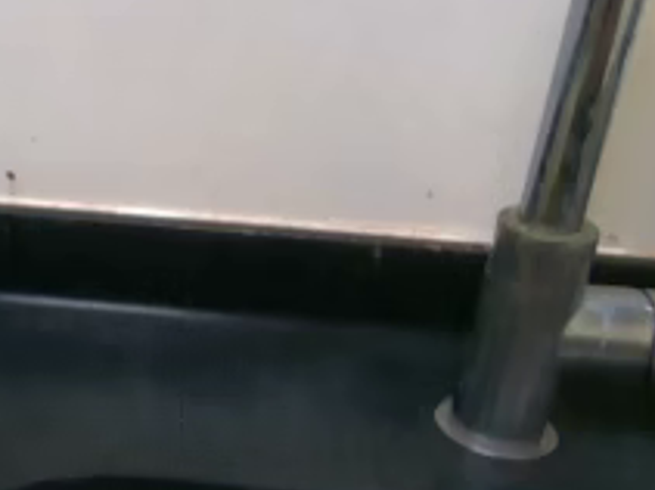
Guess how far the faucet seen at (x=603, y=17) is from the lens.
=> Approx. 386 mm
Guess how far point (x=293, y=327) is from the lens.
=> Approx. 498 mm
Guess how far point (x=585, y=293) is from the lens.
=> Approx. 429 mm
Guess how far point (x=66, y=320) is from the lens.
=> Approx. 471 mm
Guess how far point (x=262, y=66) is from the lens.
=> Approx. 481 mm
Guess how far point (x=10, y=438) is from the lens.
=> Approx. 378 mm
